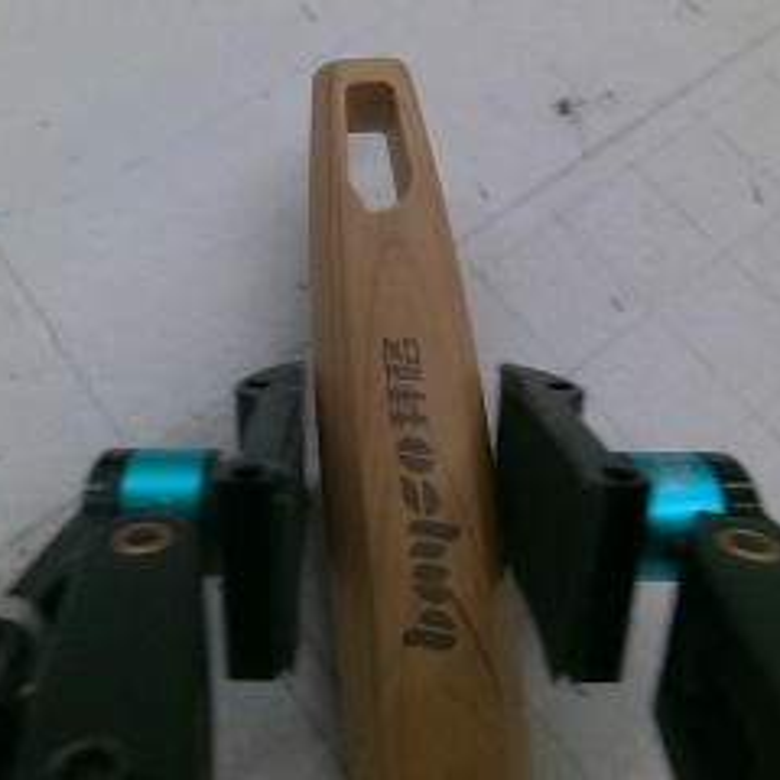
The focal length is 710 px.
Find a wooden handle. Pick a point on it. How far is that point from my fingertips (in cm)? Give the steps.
Where the fingertips would meet: at (395, 436), depth ≈ 11.4 cm
Wooden handle: at (424, 596), depth ≈ 7.6 cm
Forward = object depth - fingertip depth = 7.6 - 11.4 = -3.8 cm
Right of the fingertips ≈ 0.0 cm
Down from the fingertips ≈ 1.5 cm
Total distance = sqrt(forward^2 + right^2 + down^2) = sqrt((-3.8)^2 + 0.0^2 + 1.5^2) = 4.1 cm
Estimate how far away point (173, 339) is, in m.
0.124
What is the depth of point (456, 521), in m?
0.078
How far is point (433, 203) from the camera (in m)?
0.092
